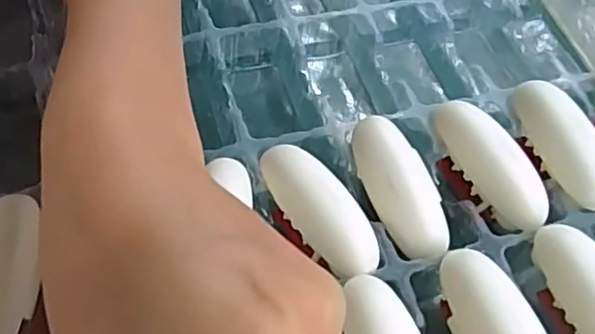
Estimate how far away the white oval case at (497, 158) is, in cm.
28.2
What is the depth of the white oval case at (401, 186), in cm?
26.4
